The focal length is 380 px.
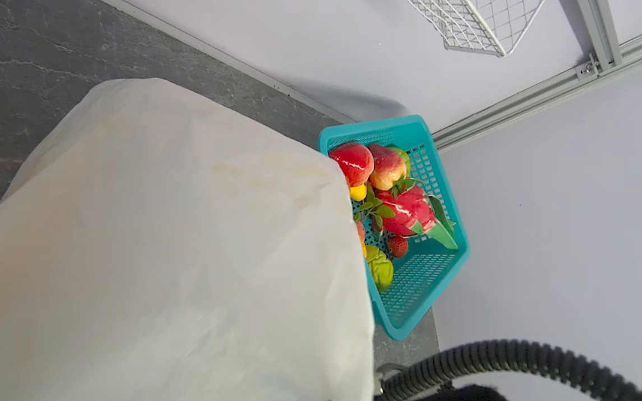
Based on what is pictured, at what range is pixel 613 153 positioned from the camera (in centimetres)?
67.1

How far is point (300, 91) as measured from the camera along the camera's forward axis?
656 mm

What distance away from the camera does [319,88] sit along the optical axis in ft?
2.166

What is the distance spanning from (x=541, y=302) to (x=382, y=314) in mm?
434

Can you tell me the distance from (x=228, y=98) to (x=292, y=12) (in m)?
0.134

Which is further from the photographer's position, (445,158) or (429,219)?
(445,158)

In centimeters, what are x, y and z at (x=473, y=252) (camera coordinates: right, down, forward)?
(32.6, 10.6, 80.3)

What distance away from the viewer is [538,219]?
28.80 inches

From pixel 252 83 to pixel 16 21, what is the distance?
0.269 meters

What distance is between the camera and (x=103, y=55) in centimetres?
39.7

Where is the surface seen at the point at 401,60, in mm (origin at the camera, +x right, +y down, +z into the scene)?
(133, -212, 628)

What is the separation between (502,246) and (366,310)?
2.445ft

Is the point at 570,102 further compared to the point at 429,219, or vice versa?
the point at 570,102

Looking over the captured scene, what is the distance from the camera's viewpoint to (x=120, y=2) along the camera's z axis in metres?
0.432

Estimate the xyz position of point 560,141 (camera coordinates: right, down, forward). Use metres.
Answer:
(0.461, -0.105, 0.728)

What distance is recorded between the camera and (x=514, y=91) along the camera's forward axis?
29.76 inches

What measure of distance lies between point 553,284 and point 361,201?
407 millimetres

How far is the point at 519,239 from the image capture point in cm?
74.8

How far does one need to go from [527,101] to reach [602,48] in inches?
6.10

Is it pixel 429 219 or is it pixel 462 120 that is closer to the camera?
pixel 429 219

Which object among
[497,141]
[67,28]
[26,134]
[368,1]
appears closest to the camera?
[26,134]

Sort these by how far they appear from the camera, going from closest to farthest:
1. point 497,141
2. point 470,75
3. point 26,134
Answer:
point 26,134 < point 470,75 < point 497,141

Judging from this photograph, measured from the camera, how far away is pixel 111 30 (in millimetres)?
412
